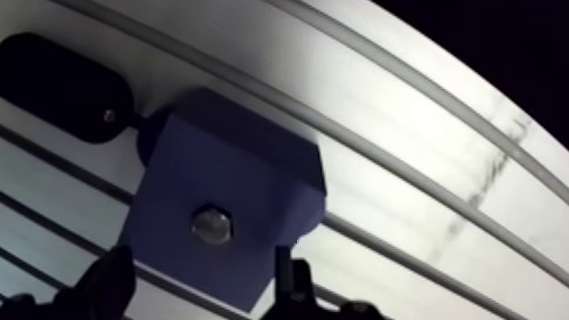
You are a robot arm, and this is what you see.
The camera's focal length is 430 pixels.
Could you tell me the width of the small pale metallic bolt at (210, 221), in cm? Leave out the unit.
2

